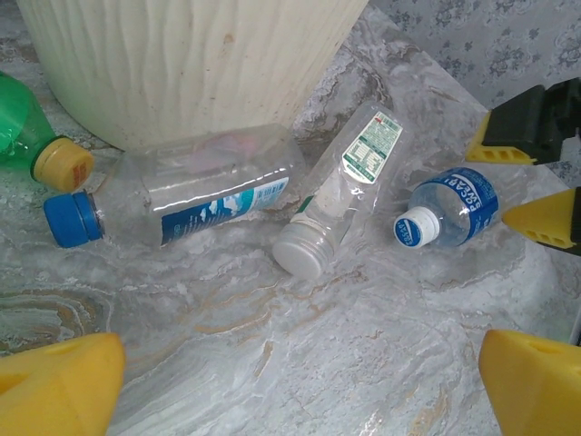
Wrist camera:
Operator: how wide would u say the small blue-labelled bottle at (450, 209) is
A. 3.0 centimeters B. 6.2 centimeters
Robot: B
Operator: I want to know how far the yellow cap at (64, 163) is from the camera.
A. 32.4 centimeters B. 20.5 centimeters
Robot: B
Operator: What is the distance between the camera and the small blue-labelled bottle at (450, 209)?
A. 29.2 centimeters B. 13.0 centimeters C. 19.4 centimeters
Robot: A
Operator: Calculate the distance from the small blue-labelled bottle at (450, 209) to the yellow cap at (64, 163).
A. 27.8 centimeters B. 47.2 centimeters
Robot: A
